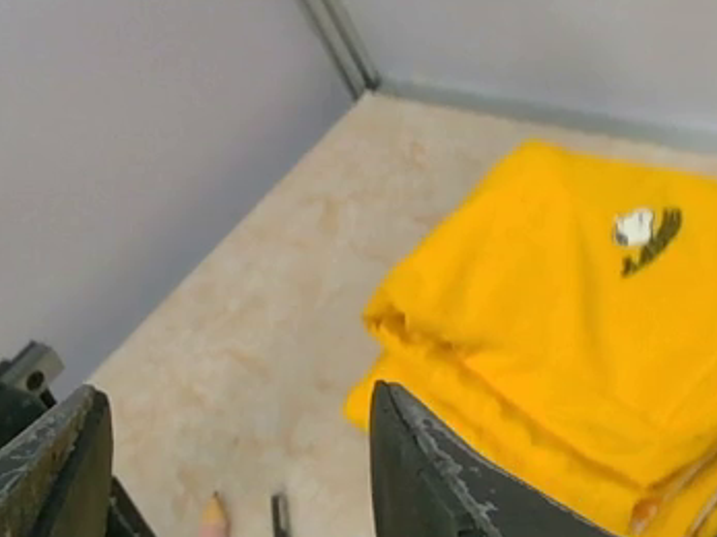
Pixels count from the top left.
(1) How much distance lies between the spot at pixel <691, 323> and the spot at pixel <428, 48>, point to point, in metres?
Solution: Roughly 0.458 metres.
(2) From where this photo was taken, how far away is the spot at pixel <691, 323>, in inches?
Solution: Estimated at 21.7 inches.
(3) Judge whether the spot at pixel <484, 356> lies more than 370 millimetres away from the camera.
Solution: Yes.
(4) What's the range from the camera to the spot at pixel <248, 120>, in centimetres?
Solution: 95.0 centimetres or so.
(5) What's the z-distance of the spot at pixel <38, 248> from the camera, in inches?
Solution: Maybe 32.7 inches.
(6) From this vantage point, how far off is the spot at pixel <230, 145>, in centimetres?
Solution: Close to 94.2 centimetres.
